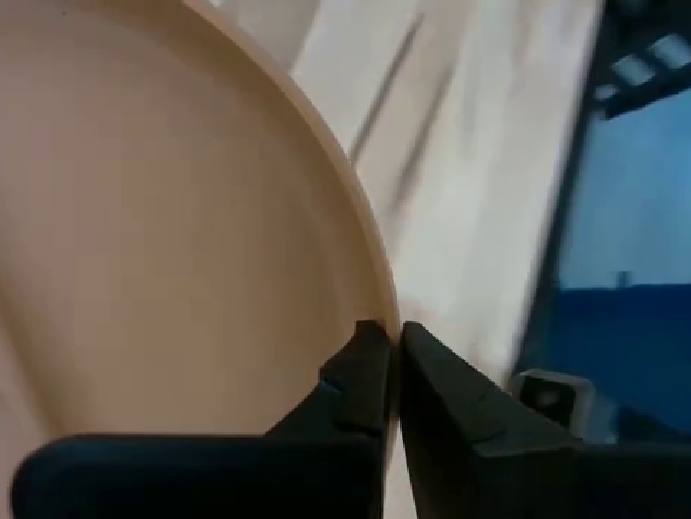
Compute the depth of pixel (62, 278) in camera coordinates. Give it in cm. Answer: 11.8cm.
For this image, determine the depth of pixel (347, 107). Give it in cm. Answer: 24.7cm.
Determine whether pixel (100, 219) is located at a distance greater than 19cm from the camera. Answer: No.
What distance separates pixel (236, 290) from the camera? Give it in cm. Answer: 11.9cm.
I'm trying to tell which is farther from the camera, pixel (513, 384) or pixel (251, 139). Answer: Pixel (513, 384).
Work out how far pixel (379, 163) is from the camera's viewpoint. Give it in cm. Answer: 25.2cm.
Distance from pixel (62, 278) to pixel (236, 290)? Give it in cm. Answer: 4.5cm.
